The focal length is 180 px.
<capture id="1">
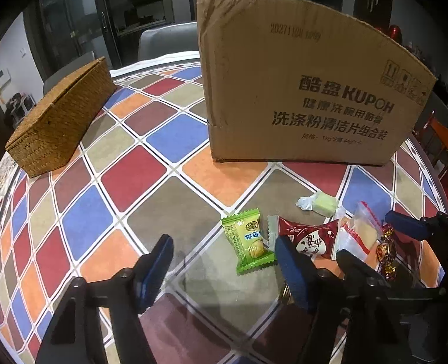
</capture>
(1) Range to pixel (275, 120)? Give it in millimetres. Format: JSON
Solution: {"estimate_mm": 134}
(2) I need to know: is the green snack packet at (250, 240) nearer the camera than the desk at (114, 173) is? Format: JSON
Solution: {"estimate": true}
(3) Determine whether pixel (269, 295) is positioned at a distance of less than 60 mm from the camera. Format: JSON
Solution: {"estimate": false}
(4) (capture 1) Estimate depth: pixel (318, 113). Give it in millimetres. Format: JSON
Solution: {"estimate_mm": 124}
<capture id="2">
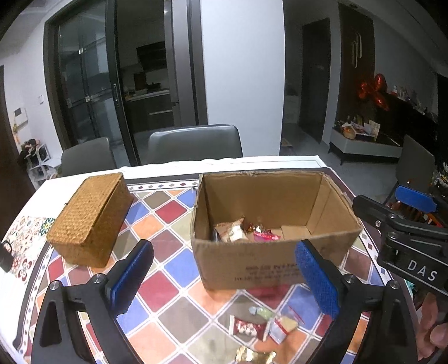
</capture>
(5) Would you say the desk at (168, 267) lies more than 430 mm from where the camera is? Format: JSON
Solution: {"estimate": false}
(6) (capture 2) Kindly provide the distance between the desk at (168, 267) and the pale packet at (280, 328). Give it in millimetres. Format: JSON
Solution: {"estimate_mm": 241}
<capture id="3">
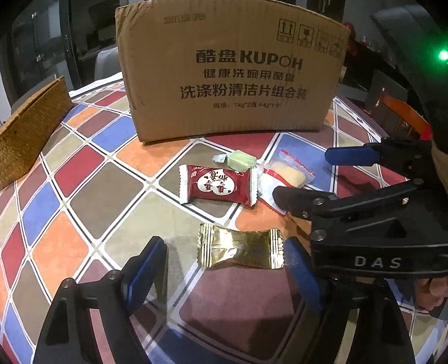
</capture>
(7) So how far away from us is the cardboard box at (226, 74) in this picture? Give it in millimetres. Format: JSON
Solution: {"estimate_mm": 142}
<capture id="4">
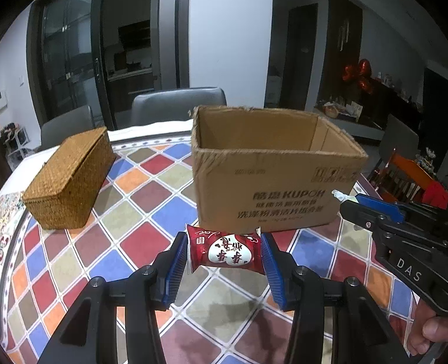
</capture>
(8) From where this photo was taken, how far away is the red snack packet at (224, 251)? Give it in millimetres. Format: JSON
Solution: {"estimate_mm": 104}
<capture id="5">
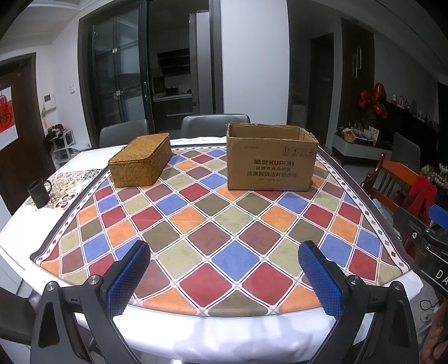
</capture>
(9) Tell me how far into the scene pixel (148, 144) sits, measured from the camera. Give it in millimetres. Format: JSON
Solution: {"estimate_mm": 592}
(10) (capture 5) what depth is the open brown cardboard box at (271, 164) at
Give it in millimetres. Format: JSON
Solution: {"estimate_mm": 444}
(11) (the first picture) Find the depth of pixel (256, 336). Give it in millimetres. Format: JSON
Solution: {"estimate_mm": 94}
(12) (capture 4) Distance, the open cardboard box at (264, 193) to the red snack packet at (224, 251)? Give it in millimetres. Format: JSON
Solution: {"estimate_mm": 120}
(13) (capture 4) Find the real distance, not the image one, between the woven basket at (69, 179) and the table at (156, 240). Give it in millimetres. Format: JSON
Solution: {"estimate_mm": 193}
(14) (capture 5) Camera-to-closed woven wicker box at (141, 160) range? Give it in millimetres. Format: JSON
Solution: {"estimate_mm": 486}
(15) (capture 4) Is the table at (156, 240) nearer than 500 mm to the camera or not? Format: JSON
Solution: {"estimate": true}
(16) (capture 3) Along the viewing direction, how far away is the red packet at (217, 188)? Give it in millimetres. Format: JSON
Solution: {"estimate_mm": 131}
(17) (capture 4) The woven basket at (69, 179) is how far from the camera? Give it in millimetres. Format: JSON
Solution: {"estimate_mm": 229}
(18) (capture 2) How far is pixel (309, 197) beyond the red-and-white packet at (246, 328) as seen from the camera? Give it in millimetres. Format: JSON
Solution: {"estimate_mm": 129}
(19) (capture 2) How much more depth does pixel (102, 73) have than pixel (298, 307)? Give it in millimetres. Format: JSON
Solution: {"estimate_mm": 855}
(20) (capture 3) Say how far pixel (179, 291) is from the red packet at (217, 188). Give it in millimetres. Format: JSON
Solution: {"estimate_mm": 77}
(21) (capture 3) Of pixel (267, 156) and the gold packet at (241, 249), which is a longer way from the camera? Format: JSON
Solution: {"estimate": "pixel (267, 156)"}
